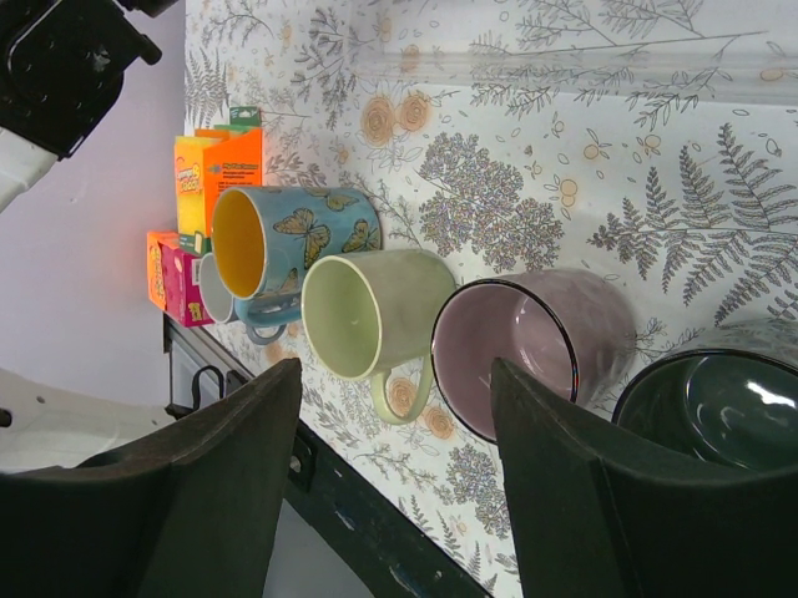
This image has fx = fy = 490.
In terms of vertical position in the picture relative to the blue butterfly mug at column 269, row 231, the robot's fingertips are further down.
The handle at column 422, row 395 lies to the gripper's right.
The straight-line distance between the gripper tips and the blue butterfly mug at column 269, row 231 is 8.8 inches.
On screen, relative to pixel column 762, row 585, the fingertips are higher.
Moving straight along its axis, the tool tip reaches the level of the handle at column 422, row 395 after 3.9 inches.
